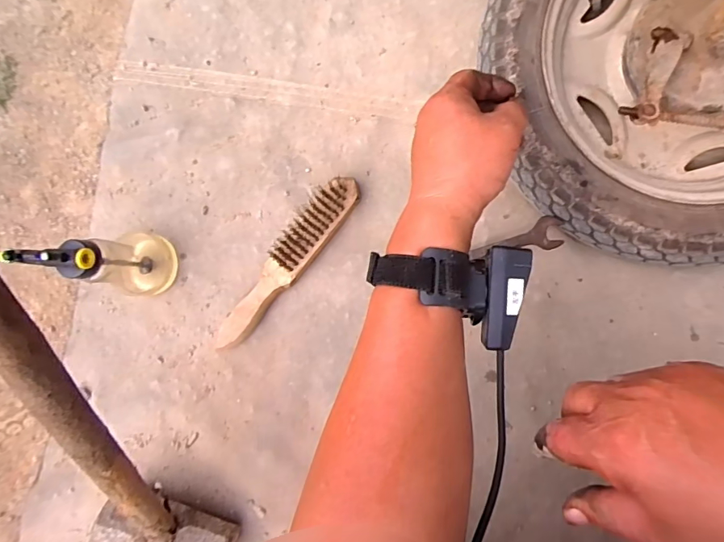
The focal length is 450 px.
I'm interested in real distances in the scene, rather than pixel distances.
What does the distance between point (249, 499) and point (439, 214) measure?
1.511ft

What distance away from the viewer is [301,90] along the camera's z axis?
571mm

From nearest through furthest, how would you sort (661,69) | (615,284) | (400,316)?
(400,316), (661,69), (615,284)

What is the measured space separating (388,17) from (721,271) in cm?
49.8

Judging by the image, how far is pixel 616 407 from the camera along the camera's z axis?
218 mm

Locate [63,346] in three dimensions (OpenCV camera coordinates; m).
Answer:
(-0.376, 0.095, 0.614)

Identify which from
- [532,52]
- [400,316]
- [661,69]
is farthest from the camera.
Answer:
[532,52]

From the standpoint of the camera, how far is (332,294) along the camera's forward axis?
1.819 feet

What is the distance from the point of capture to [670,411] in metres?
0.200

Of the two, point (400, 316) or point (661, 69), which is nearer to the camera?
point (400, 316)

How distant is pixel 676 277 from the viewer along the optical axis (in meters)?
0.494

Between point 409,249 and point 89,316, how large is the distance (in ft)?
1.678

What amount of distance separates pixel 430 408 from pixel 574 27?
45.9cm

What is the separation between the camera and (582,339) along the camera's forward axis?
0.519 meters

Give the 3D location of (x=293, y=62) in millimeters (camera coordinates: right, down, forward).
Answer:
(-84, -262, 570)

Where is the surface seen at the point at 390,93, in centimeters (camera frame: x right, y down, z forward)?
(3.7, -22.3, 55.9)

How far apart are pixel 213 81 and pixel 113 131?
0.145 m

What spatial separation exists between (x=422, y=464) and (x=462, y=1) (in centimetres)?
53.5

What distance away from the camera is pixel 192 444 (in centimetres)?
59.0

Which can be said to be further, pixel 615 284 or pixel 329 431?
pixel 615 284

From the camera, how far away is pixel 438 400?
261mm

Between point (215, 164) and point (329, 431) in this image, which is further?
point (215, 164)

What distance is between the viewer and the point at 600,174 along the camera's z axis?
0.444m
